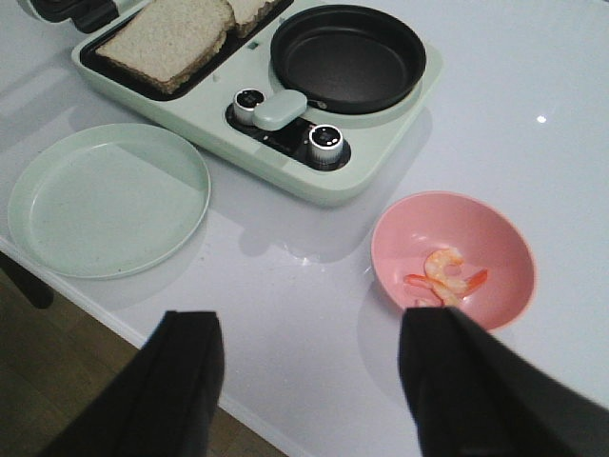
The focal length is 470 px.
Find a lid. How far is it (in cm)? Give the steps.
Position in the image: (89, 14)
Opposite edges: (34, 16), (117, 16)
Size in pixels = 117 − 34 = 83 px
True size ≈ 9.2 cm
Distance from the camera = focal length × true size / size in pixels = 470 × 9.2 / 83 = 52.1 cm
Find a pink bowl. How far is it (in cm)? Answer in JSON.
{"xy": [425, 223], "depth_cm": 43.2}
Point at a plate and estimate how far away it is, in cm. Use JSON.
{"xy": [110, 200], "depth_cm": 46.3}
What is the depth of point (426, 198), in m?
0.419
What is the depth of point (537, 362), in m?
0.397
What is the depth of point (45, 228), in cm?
44.3
